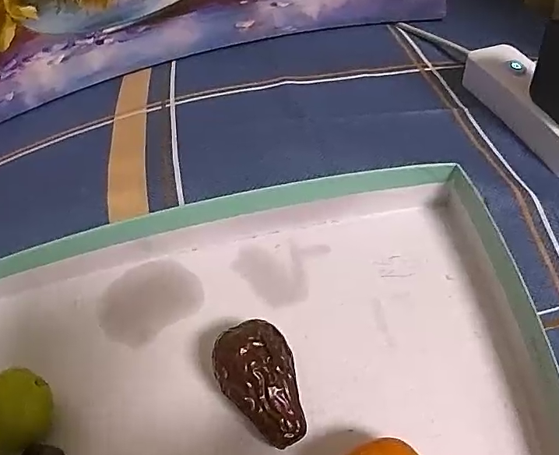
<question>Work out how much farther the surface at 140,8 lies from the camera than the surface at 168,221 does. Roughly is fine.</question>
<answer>117mm</answer>
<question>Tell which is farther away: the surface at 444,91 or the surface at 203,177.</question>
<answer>the surface at 444,91</answer>
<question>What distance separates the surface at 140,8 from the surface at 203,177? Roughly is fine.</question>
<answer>190mm</answer>
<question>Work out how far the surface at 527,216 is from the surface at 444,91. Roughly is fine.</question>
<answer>130mm</answer>
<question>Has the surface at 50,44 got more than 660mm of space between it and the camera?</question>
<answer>no</answer>
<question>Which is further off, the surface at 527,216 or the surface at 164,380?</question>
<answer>the surface at 527,216</answer>
